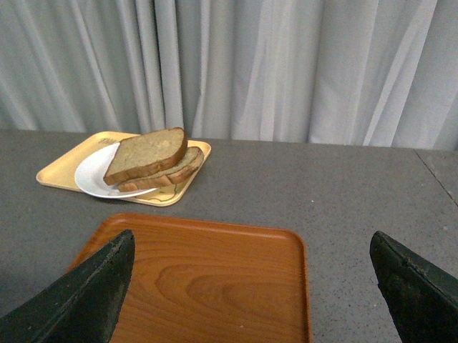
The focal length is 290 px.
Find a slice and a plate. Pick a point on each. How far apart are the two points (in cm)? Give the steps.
Slice: at (144, 155), depth ≈ 48.6 cm
Plate: at (89, 173), depth ≈ 55.1 cm
Gap across the image ≈ 12.9 cm
Depth gap = 55.1 − 48.6 = 6.5 cm
Straight-line distance = √(gap across the image² + depth gap²) = √(12.9² + 6.5²) = 14.4 cm
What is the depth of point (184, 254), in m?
0.40
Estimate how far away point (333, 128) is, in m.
0.63
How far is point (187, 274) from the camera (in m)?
0.37
